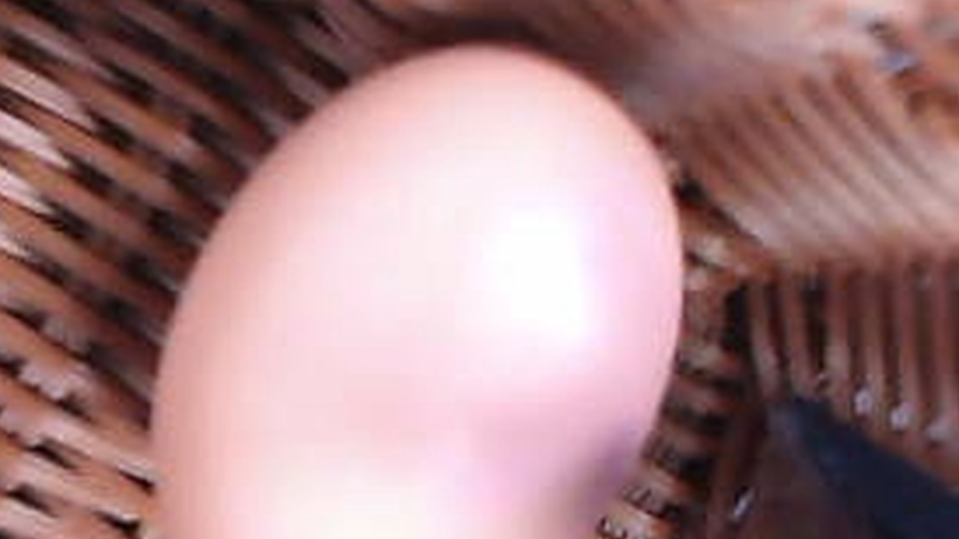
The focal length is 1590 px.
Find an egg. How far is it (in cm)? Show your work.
Pixel: (425, 327)
Edge pixels: (200, 255), (632, 471)
Size in pixels = √((632 − 200)² + (471 − 255)²) = 483 px
Physical size ≈ 4.3 cm
Depth = focal length × physical size ÷ size in pixels = 1590 × 4.3 ÷ 483 = 14.2 cm
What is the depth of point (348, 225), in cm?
13.7
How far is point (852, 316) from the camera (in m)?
0.167
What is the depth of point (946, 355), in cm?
15.5
